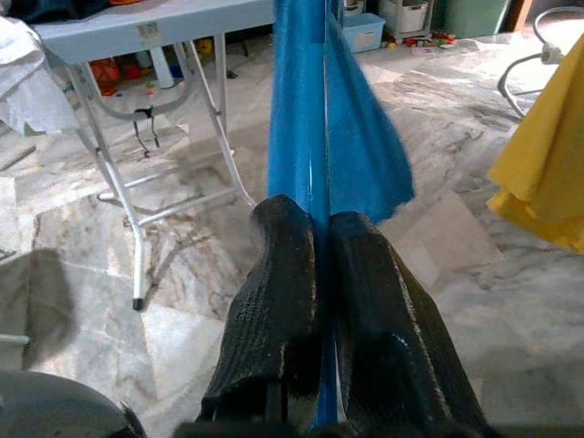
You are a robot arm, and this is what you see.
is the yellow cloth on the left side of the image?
No, the yellow cloth is on the right side.
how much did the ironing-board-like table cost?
I can't tell its price from a photo.
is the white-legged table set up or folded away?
It's set up, standing on its unfolded legs.
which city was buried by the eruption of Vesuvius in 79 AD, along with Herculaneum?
Pompeii was buried along with Herculaneum.
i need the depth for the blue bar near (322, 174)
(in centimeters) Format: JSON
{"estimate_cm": 10.4}
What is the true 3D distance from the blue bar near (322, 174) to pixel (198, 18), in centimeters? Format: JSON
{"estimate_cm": 62.3}
